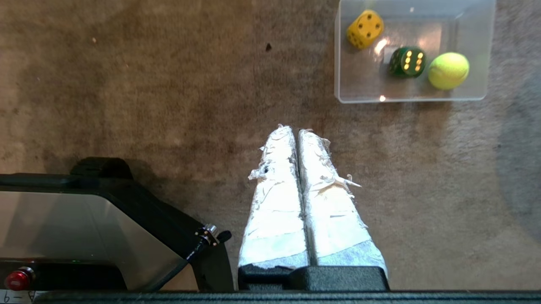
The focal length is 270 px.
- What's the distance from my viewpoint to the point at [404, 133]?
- 57.8 cm
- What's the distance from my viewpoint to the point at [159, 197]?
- 60.9 cm
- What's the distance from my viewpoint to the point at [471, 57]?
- 51.1 cm
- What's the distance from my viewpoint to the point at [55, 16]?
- 54.8 cm
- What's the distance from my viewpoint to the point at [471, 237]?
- 61.8 cm
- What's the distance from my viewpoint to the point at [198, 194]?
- 60.6 cm
